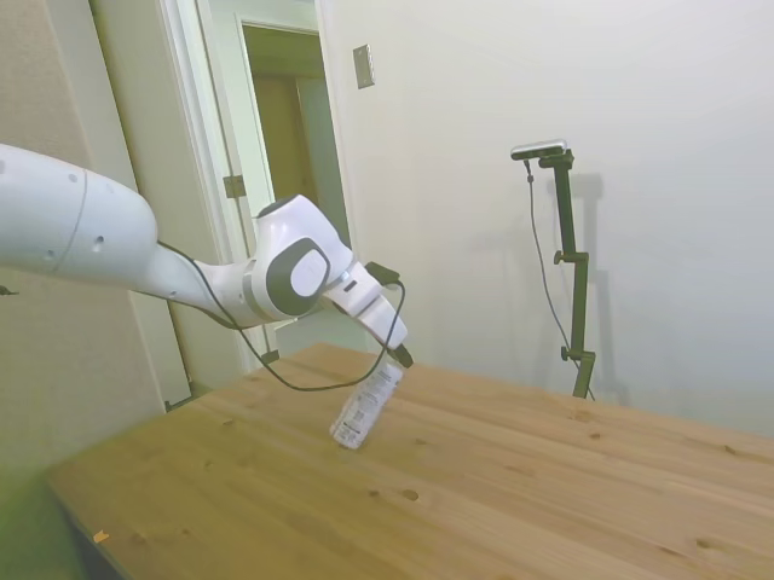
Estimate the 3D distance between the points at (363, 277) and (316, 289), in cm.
8.7
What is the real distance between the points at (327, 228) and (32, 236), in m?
0.350
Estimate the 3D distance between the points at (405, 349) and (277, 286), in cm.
28.5
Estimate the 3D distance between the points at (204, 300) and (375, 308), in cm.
23.2
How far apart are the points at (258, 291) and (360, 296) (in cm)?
14.2
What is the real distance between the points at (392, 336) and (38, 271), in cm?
42.2
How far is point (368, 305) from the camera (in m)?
0.679
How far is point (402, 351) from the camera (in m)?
0.794
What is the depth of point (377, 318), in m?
0.674
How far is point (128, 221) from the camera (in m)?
0.454
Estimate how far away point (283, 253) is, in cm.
60.8
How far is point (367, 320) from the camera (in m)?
0.671
